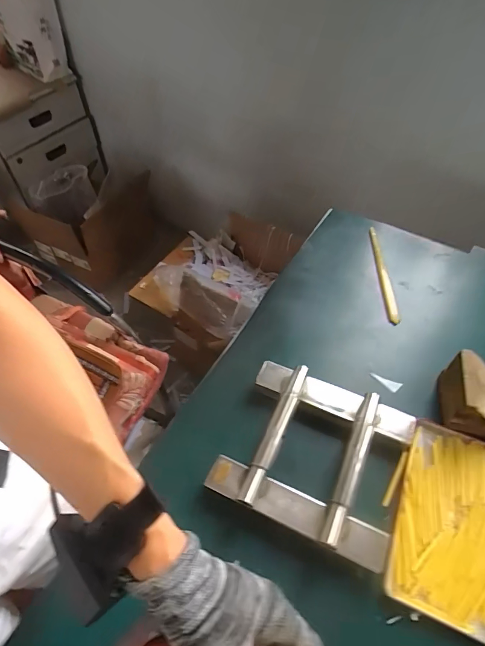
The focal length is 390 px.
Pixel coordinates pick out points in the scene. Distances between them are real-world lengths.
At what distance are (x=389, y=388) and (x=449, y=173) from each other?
1.208 meters

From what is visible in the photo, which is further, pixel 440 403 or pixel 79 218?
pixel 79 218

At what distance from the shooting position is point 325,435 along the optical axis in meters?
0.474

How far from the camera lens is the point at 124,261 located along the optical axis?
1725 mm

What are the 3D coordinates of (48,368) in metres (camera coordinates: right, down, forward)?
(-0.130, 0.031, 0.261)

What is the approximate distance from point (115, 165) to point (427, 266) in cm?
132.2

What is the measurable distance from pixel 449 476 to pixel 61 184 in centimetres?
139.6

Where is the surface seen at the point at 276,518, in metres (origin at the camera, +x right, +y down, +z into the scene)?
(0.036, 0.208, 0.411)

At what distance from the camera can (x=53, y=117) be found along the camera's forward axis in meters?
1.362

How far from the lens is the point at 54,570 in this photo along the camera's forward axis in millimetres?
468

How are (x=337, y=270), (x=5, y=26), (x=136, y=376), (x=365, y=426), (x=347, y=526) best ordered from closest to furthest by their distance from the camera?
1. (x=347, y=526)
2. (x=365, y=426)
3. (x=337, y=270)
4. (x=136, y=376)
5. (x=5, y=26)

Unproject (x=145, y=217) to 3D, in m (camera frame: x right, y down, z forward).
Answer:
(-0.413, -0.446, 1.645)

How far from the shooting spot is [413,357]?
1.810ft

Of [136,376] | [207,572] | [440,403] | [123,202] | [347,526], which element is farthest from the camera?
[123,202]

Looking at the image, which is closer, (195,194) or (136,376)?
(136,376)

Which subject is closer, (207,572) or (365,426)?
(207,572)

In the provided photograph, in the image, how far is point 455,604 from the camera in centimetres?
37.9

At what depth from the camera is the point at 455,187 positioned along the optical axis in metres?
1.420

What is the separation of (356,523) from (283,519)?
7.6 cm

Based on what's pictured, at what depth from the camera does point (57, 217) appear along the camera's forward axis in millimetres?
1272

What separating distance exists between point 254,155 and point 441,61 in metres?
0.581

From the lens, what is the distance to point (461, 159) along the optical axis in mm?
1290

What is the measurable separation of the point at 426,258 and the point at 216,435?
0.479 metres
